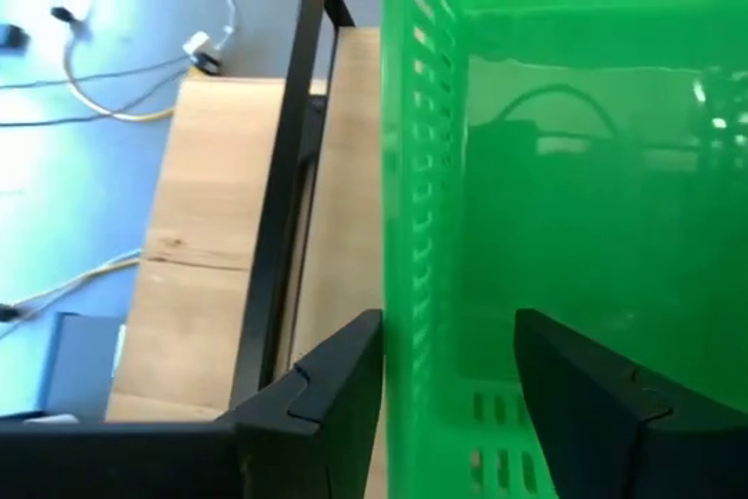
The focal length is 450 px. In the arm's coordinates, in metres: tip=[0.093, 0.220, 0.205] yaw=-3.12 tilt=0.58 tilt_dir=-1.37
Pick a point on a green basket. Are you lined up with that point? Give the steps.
Green basket: pixel (621, 132)
Where the gripper would land: (462, 339)
Gap right in the image ≈ 0.059 m
Gap up in the image ≈ 0.073 m
Image right, in the arm's axes = (cos(yaw), sin(yaw)) = (cos(-3.12), sin(-3.12)) = (-1.000, -0.022)
Image up, in the arm's axes = (-sin(yaw), cos(yaw)) = (0.022, -1.000)
Move = gap right × image right + gap up × image up = 0.059 × (-1.000, -0.022) + 0.073 × (0.022, -1.000) = (-0.057, -0.074) m
New position = tip + move = (0.093, 0.220) + (-0.057, -0.074) = (0.036, 0.146) m
Length of the move = √((-0.057)² + (-0.074)²) = 0.093 m
Lined up (within 0.02 m)? 0.093 ≥ 0.02, so no
